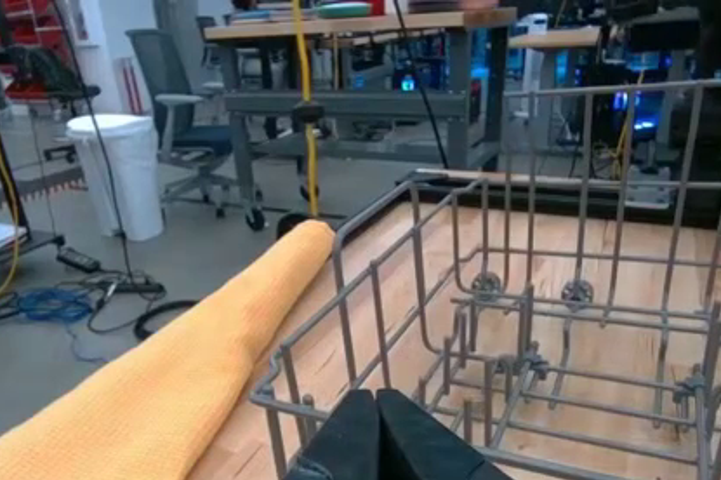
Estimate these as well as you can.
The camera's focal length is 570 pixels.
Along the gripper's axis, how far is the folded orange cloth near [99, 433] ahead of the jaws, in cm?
Approx. 18.2 cm.
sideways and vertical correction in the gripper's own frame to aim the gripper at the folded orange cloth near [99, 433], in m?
You'd move 0.142 m left and 0.116 m down.
